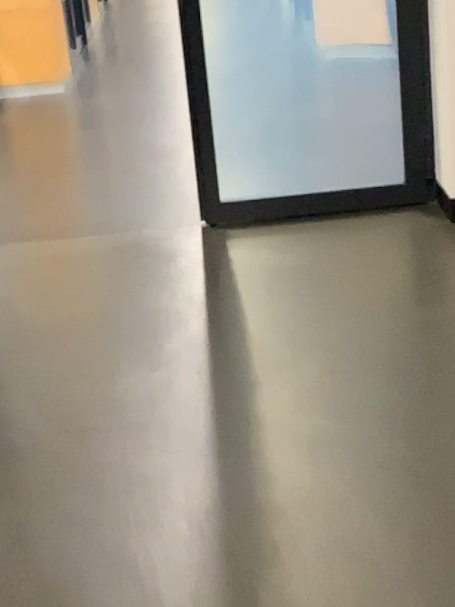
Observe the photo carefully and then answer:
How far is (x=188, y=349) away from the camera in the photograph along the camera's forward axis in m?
3.74

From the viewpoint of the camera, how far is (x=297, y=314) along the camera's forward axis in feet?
12.8

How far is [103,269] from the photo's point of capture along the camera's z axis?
450 centimetres

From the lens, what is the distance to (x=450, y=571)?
2.51 m

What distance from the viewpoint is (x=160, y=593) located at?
99.9 inches

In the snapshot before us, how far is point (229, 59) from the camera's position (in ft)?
15.9

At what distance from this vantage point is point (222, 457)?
3062 millimetres

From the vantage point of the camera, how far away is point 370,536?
8.71ft
